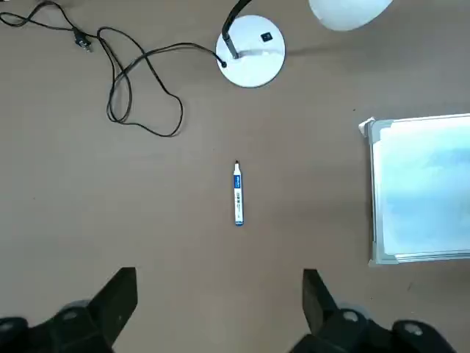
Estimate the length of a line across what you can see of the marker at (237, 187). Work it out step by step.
True span ≈ 13.7 cm
Opposite edges: (236, 160), (239, 226)
Apparent span = √((239 − 236)² + (226 − 160)²) = 66 px
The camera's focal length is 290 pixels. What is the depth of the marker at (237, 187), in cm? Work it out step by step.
Depth = focal length × true span ÷ apparent span = 290 × 13.7 ÷ 66 = 60.2 cm
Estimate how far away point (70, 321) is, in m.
0.09
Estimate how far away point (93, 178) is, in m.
0.62
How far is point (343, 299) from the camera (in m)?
0.61
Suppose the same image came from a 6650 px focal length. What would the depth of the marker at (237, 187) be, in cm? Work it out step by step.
Depth = focal length × true span ÷ apparent span = 6650 × 13.7 ÷ 66 = 1380.4 cm
